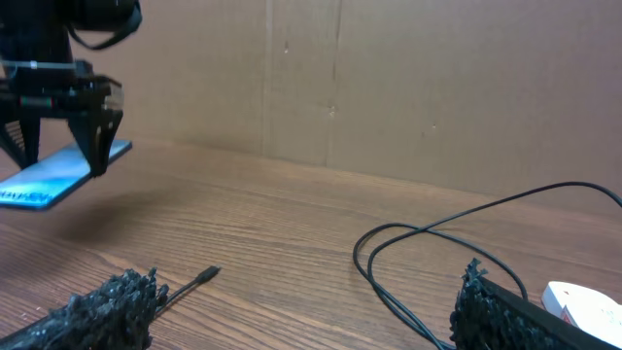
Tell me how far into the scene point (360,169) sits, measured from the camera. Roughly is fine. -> approximately 25 inches
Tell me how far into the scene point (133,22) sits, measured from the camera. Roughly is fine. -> approximately 14 inches
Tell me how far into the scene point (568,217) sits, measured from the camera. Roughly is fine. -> approximately 20 inches
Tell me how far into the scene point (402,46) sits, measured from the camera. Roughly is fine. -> approximately 22 inches
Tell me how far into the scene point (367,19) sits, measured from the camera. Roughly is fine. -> approximately 22 inches
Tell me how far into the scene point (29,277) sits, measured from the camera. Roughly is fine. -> approximately 14 inches
